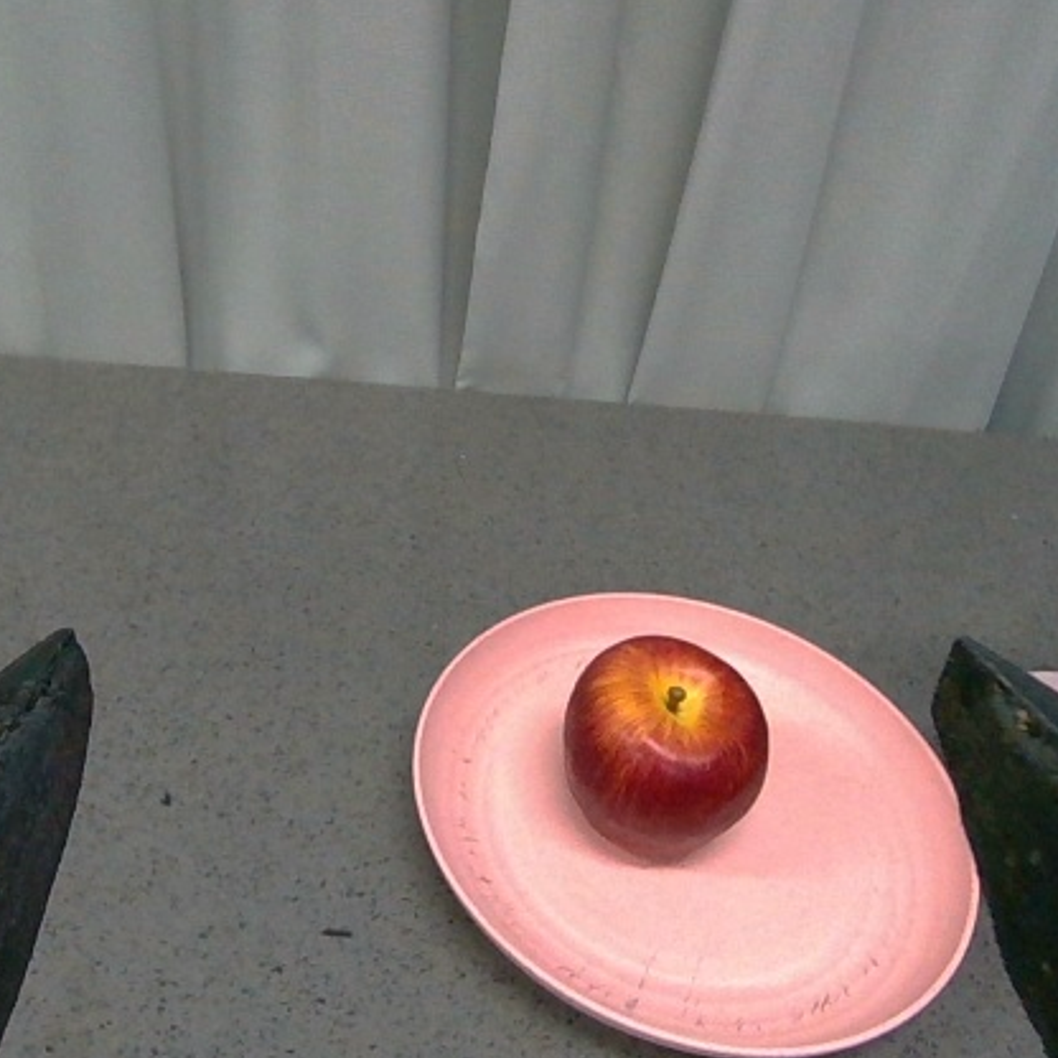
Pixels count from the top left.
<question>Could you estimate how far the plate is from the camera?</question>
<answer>About 15.1 inches from the camera.</answer>
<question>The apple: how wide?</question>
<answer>Around 3.2 inches, I'd say.</answer>
